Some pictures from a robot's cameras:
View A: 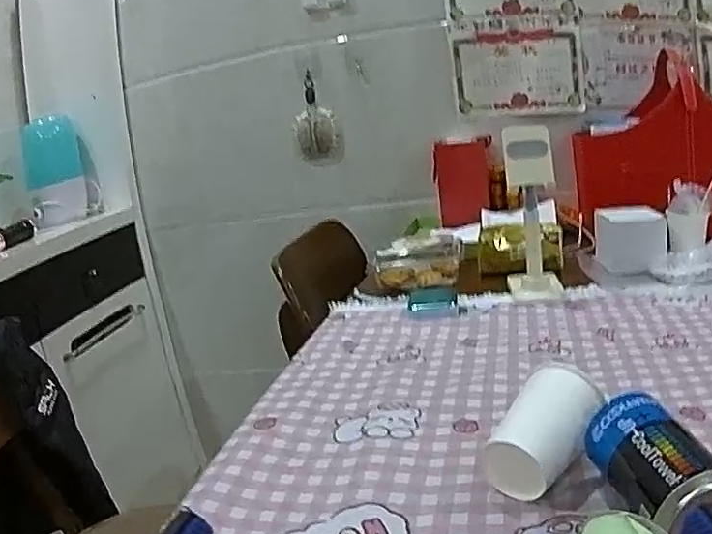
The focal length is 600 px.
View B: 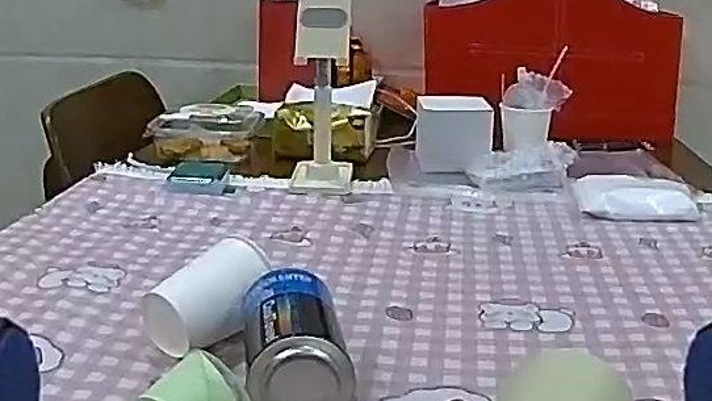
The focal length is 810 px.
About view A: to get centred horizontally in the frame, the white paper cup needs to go left.
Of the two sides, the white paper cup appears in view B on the left.
